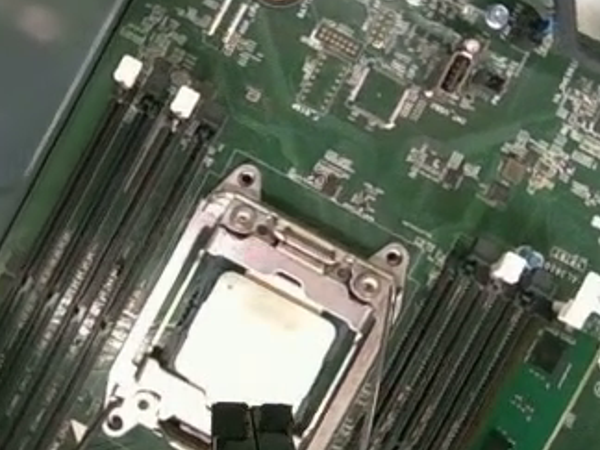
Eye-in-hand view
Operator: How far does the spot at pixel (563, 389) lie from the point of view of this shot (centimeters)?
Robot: 23.0 centimeters
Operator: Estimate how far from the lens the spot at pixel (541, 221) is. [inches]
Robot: 10.2 inches
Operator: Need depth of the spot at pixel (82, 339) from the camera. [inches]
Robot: 9.7 inches
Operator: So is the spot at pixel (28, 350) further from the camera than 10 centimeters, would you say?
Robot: Yep
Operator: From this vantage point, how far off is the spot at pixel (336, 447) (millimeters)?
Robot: 257 millimeters
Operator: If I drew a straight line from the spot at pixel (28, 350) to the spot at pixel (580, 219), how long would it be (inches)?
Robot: 7.5 inches
